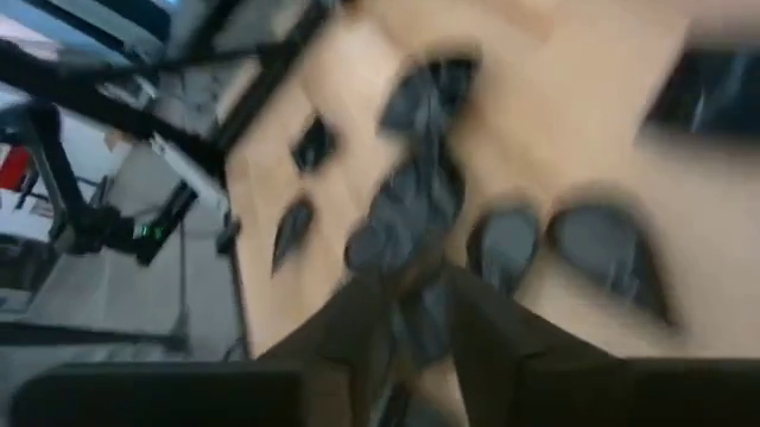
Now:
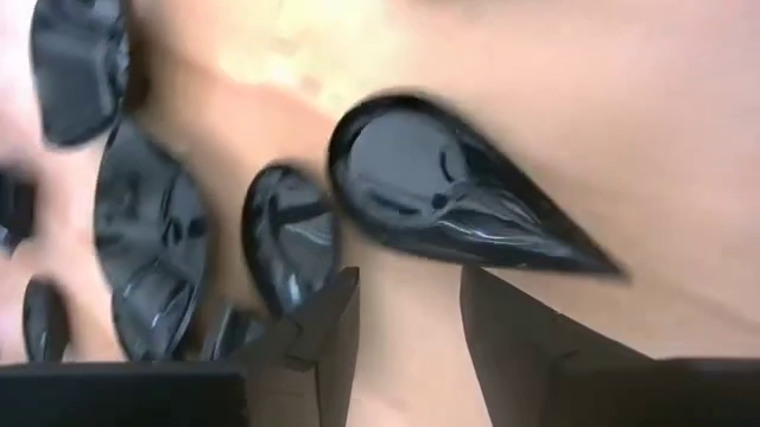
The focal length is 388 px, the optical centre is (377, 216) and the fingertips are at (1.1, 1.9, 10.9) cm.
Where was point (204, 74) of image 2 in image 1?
[491, 132]
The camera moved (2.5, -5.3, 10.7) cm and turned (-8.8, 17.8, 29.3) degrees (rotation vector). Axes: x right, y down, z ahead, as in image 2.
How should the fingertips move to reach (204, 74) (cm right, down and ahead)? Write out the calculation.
In image 1: (491, 132)
Lens distortion: small
With the camera's turn undone = (491, 132) rotated by (8.8, -17.8, -29.3) degrees = (303, 55)
Disparity in x = 303 − 204 = 99 px
Pixels from centre = 303 − 377 = -74 px
Depth = (focal length × move right − pixels from centre × move ahead) ÷ disparity = (388 × 2.5 − (-74) × 10.7) ÷ 99 = (970 − (-791.8)) ÷ 99 = 1761.8 ÷ 99 = 17.8 cm
Right of the camera = (x − centre x) × depth ÷ focal length = (204 − 377) × 17.8 ÷ 388 = -7.9 cm
Down from the camera = (y − centre y) × depth ÷ focal length = (74 − 216) × 17.8 ÷ 388 = -6.5 cm
From the fingertips = (right, down, depth) − fingertips = (-7.9, -6.5, 17.8) − (1.1, 1.9, 10.9) = (-9.0, -8.4, 6.9) cm
Between the fingers? no
